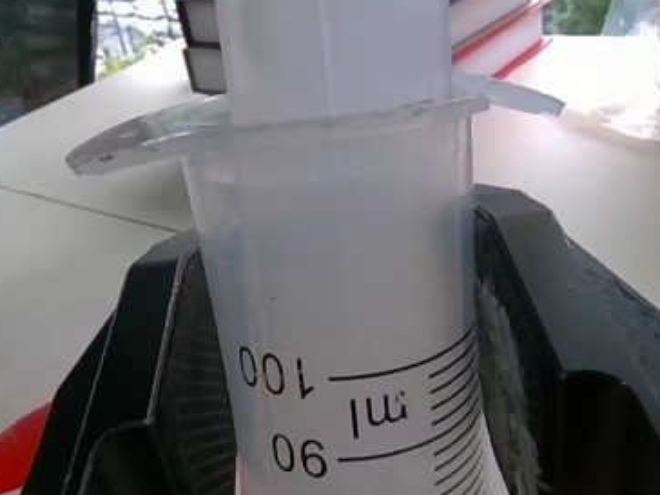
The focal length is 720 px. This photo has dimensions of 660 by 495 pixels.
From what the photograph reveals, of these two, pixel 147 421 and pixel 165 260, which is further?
pixel 165 260

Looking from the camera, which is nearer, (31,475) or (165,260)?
(31,475)

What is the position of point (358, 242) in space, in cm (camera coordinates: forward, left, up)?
(7.7, -0.3, 0.1)

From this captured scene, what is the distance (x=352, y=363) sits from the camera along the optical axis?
8.0 cm

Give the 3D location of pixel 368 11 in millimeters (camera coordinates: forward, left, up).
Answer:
(71, -4, 23)

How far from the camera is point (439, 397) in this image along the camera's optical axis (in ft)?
0.28

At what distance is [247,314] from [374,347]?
0.01m

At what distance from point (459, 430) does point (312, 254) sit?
0.097 feet

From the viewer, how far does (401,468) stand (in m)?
0.09

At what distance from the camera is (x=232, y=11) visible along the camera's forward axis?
0.07 meters

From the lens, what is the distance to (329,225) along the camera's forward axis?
0.248 ft

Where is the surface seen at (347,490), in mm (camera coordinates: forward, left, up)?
(85, -2, -28)

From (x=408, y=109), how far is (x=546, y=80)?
49.1 cm

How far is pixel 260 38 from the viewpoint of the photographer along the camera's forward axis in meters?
0.07

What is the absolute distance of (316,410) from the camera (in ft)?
0.27

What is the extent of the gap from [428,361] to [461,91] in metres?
0.03

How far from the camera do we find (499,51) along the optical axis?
0.59 metres

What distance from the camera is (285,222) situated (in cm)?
7.6
